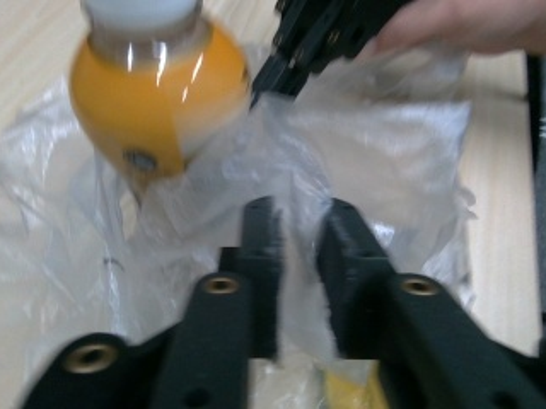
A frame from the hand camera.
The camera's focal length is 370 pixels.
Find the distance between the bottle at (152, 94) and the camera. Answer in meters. 0.100
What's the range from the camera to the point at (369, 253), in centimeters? 8.0
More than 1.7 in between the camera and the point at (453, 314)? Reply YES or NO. YES
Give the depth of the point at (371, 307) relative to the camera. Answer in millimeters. 77
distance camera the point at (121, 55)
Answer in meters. 0.097
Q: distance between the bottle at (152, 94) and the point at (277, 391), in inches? 6.0
